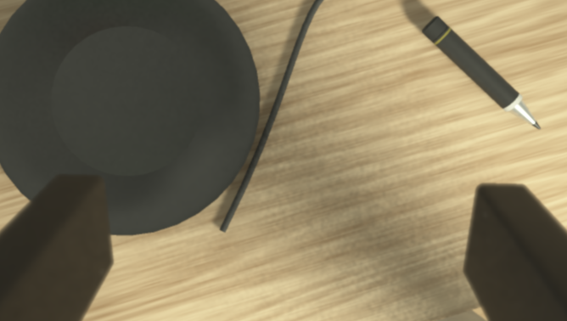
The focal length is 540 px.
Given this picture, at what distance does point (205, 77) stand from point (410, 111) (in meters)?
0.15

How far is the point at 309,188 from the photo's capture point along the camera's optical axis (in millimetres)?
393

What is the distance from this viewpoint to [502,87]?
0.39 m

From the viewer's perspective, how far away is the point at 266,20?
15.28 inches

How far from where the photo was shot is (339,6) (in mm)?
391

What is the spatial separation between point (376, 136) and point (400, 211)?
0.06 metres

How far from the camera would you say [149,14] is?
0.38 m

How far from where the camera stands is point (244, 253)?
0.39 metres

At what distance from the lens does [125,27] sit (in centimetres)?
37.8

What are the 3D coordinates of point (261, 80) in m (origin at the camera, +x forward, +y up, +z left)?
(0.389, 0.058, 0.016)

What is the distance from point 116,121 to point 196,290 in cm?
13.2

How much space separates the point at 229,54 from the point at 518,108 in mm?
210

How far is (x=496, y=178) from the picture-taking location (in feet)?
1.32

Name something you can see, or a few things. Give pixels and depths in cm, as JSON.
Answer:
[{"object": "marker", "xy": [478, 70], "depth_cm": 38.4}, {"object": "plate", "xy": [124, 93], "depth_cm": 37.9}]

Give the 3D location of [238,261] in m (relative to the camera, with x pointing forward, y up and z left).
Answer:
(0.391, -0.072, 0.033)
